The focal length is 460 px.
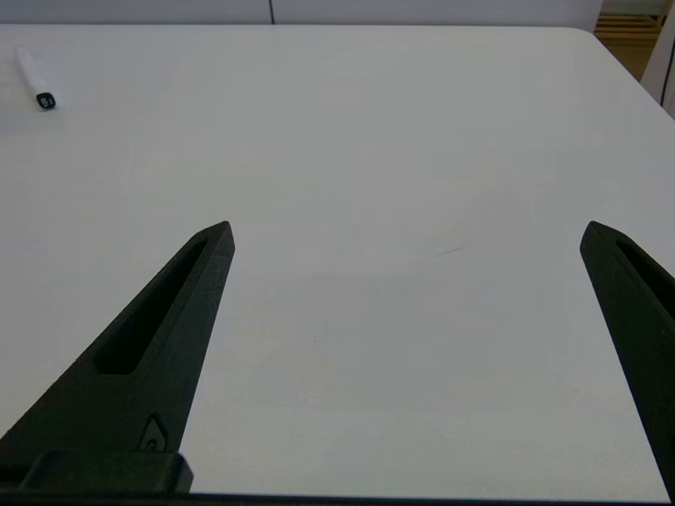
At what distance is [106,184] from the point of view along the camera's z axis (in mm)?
402

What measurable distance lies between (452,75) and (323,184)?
0.779 feet

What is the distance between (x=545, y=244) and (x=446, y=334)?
11.6 centimetres

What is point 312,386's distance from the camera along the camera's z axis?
26.8 centimetres

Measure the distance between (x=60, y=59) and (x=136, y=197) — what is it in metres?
0.315

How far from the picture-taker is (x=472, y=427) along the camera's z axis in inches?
9.71

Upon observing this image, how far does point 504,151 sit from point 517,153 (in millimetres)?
12

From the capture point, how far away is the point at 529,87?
488mm

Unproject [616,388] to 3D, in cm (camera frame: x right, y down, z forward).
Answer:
(16.4, 8.0, 25.6)

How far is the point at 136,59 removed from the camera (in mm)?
565

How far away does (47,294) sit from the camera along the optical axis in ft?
1.065

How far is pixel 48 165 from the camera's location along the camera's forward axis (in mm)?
424

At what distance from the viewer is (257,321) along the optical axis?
0.300m

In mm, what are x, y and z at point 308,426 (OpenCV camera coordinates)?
(-16, 97, 253)

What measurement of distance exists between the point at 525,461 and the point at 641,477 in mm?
60

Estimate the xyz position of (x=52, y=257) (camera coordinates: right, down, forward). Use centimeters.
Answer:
(-21.0, 0.3, 34.7)

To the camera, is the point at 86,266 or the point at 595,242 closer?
the point at 595,242

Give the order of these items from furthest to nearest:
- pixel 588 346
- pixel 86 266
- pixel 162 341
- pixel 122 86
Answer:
pixel 122 86 > pixel 86 266 > pixel 588 346 > pixel 162 341

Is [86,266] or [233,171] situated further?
[233,171]

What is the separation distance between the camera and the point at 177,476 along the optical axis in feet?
0.227

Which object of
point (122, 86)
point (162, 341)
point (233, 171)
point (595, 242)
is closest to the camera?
point (162, 341)

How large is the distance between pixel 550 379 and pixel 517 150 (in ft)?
0.755

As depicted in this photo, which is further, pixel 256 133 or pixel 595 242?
pixel 256 133
